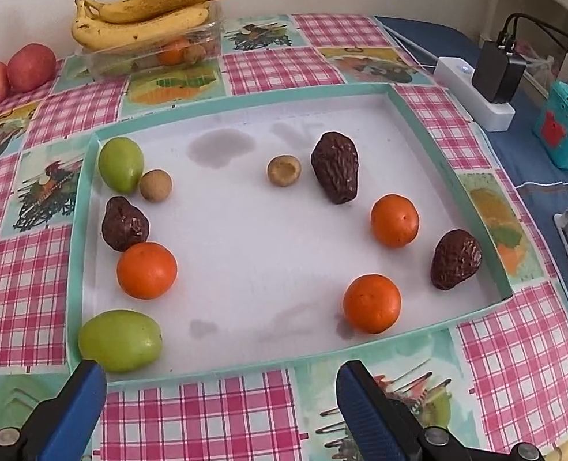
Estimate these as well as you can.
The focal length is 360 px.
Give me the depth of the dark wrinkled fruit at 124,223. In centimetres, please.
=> Close to 21.9 cm.
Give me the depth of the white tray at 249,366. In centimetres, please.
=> Close to 19.2 cm.
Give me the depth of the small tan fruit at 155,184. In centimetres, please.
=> Close to 25.4 cm.
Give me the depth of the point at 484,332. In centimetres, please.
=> Close to 21.8 cm.
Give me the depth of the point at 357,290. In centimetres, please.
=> Close to 20.4 cm.
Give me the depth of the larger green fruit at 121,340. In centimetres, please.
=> Close to 17.6 cm.
